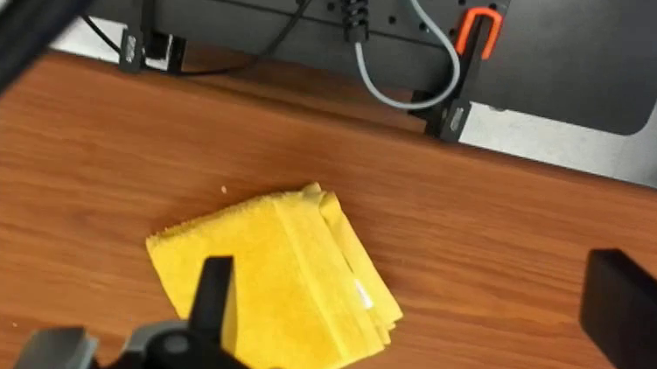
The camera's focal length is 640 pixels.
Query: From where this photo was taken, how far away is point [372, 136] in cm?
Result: 52.4 cm
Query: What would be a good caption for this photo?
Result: Folded yellow cloth on a wooden surface
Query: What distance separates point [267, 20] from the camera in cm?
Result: 52.5 cm
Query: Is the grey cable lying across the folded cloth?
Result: No, the grey cable loops near the dark equipment at the top, away from the cloth.
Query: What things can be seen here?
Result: Folded yellow cloth, wooden surface, cables, orange clip, dark equipment, gripper parts
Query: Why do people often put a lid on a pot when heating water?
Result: A lid keeps heat and steam in, so the water boils sooner.
